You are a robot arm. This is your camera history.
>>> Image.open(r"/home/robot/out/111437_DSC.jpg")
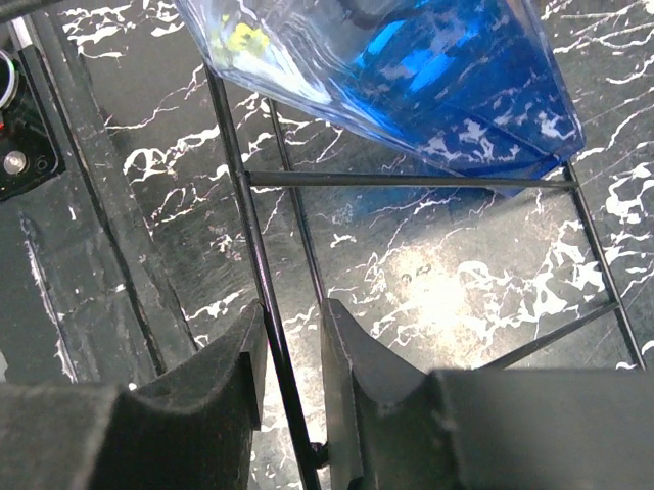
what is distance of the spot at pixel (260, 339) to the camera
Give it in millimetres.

123

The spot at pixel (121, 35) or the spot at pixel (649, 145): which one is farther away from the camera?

spot at pixel (121, 35)

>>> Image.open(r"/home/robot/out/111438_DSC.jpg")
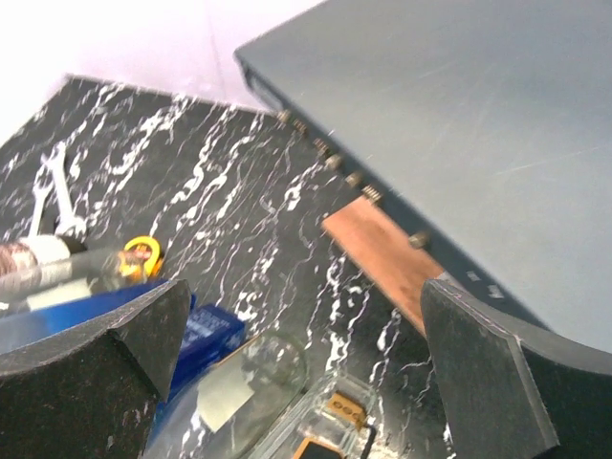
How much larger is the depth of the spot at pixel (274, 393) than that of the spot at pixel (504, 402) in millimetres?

374

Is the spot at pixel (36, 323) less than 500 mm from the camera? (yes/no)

Yes

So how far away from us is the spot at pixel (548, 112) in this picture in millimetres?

291

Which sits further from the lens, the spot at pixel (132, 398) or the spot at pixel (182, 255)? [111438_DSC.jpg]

spot at pixel (182, 255)

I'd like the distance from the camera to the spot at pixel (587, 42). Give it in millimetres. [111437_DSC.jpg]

338

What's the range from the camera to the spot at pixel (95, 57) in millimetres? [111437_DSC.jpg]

372

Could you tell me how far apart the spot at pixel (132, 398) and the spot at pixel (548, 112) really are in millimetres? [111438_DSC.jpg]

312

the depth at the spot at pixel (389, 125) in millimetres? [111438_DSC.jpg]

304

